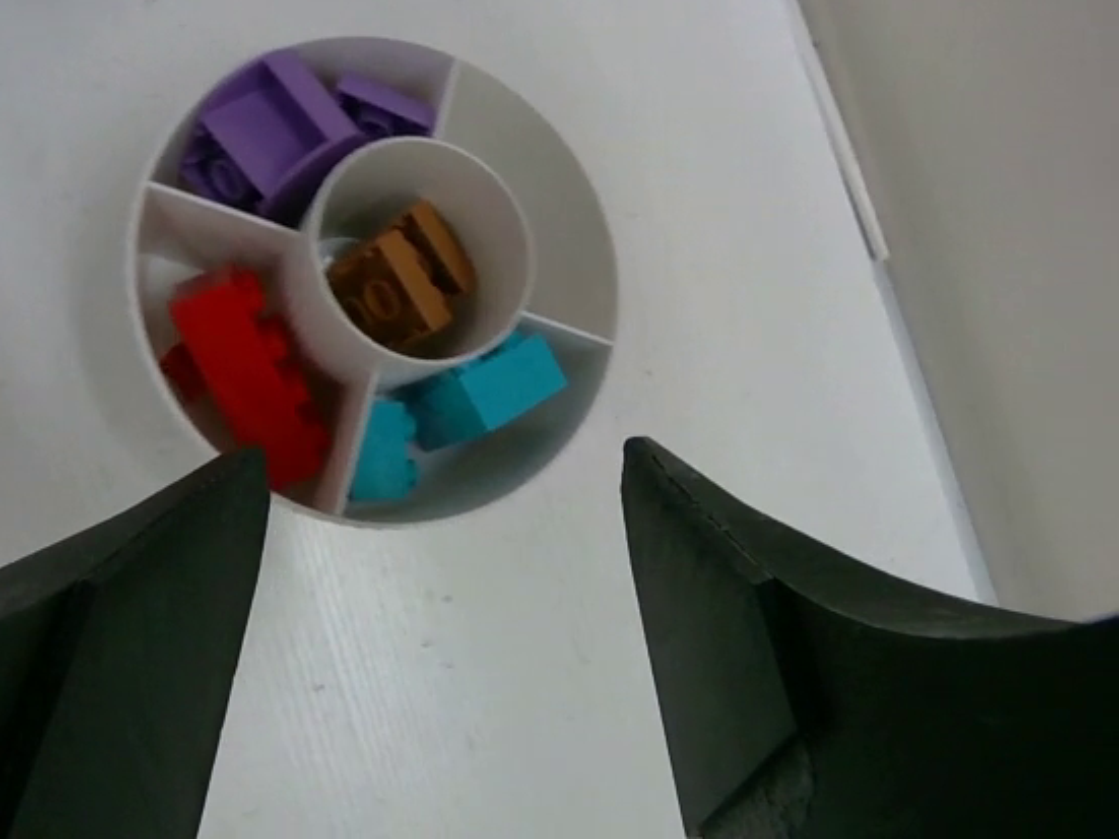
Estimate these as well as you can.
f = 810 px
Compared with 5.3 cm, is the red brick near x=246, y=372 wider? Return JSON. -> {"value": false}
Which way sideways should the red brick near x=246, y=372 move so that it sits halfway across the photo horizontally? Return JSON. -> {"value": "right"}
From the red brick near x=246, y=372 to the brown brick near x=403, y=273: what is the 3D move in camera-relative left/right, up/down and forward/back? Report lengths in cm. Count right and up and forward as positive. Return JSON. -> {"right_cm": 4.4, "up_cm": 2.9, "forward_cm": 0.4}
